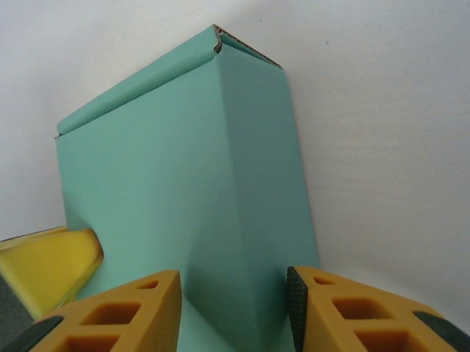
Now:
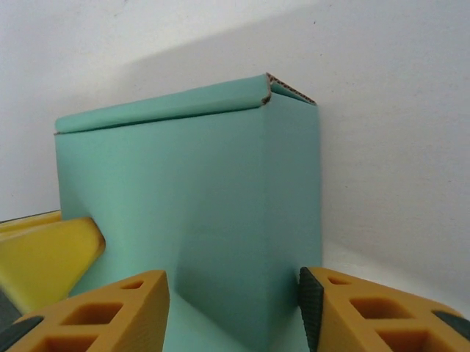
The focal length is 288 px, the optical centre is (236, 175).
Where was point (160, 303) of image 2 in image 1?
on the gripper
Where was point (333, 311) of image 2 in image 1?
on the gripper
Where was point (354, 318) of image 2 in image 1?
on the gripper
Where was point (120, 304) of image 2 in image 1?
on the gripper
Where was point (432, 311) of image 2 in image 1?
on the gripper
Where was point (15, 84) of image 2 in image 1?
[46, 44]
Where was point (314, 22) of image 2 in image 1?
out of view
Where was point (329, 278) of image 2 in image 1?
on the gripper
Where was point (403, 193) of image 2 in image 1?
[450, 104]
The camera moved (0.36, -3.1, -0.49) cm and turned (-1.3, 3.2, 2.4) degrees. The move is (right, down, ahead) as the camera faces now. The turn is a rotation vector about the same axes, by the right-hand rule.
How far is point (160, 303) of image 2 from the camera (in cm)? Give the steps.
Same point in image 1: it moves with the camera, so can't triangulate
Estimated depth: about 8.4 cm
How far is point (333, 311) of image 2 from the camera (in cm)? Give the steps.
Same point in image 1: it moves with the camera, so can't triangulate
Estimated depth: about 6.7 cm
